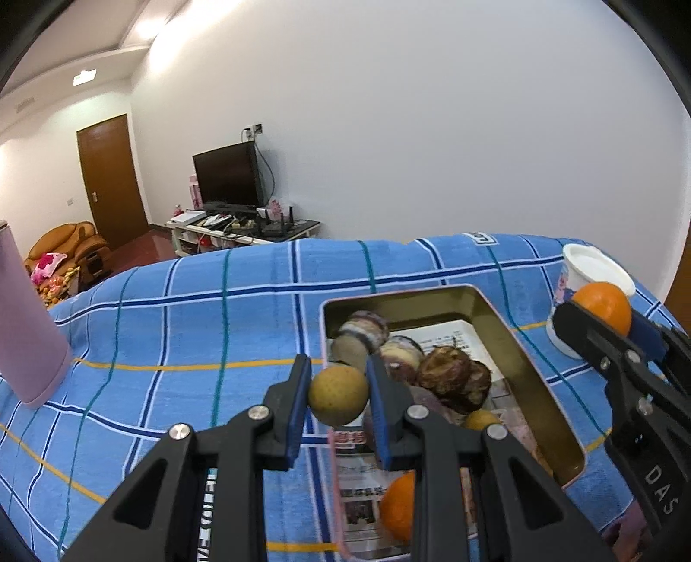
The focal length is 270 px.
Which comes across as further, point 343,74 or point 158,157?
point 158,157

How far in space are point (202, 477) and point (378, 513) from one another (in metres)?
0.118

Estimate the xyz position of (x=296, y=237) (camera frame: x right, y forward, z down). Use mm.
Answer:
(-230, 1451, -326)

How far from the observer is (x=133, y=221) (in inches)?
121.62

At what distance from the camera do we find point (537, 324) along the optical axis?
249mm

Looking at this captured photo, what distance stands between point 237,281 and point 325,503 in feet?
0.749

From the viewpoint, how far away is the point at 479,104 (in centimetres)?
75.5

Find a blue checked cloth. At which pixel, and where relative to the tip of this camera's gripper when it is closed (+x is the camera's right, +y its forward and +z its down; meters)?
(194,311), offset (-0.158, 0.130, -0.017)

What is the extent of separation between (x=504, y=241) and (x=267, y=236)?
1.267 meters

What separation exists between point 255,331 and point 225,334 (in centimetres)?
3.4

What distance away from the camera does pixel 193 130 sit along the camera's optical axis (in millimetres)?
1786

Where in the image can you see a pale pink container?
[26, 341]

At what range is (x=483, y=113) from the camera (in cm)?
76.9

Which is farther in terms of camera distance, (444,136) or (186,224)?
(186,224)

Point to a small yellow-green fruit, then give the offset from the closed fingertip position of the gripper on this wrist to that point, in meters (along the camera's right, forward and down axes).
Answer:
(338,395), offset (0.000, -0.033, 0.004)

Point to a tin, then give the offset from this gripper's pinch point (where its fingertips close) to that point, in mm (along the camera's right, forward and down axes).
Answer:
[536, 381], offset (144, 14, 27)

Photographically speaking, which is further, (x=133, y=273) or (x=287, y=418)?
(x=133, y=273)

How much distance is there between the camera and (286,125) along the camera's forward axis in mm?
1324

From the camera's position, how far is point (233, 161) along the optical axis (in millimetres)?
1499

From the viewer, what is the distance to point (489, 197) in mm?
957

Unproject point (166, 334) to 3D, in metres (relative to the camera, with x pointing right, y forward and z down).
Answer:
(-0.195, 0.252, 0.044)
